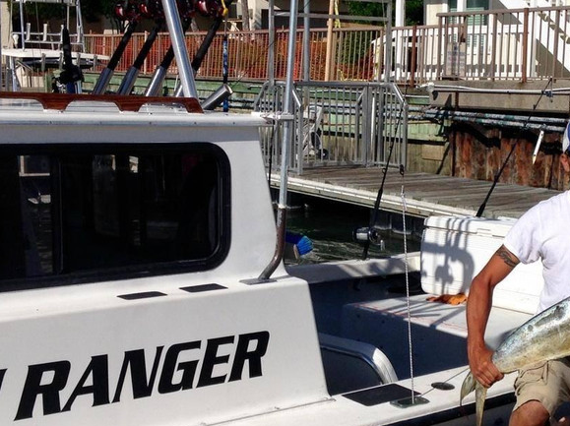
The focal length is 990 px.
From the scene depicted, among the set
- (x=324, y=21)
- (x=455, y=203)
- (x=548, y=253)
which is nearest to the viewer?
(x=548, y=253)

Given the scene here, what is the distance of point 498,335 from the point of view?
549 cm

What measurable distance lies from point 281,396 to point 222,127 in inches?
45.6

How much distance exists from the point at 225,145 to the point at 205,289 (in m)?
0.60

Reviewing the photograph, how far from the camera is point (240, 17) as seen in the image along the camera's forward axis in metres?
35.7

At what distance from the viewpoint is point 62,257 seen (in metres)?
3.76

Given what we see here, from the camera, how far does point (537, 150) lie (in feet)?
43.9

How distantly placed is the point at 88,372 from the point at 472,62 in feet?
43.1

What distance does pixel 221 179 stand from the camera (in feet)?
13.4

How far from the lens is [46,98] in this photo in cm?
378

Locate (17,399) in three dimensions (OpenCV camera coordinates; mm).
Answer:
(-950, 664, 3518)

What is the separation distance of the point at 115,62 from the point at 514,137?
9782 mm

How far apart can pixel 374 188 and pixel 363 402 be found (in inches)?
351

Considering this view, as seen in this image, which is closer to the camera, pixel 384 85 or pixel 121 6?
pixel 121 6

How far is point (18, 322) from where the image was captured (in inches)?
137

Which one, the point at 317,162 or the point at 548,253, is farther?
the point at 317,162

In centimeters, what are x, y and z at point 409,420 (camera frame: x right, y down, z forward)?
(53, 88, 419)

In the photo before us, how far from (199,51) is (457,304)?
237cm

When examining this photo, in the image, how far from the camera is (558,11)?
1419 cm

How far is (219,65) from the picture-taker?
23655mm

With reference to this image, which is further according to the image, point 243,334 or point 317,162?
point 317,162

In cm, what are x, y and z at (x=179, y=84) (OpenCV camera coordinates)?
(-47, -58, 441)

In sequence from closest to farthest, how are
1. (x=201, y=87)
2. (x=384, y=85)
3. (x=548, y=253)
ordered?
(x=548, y=253) < (x=384, y=85) < (x=201, y=87)
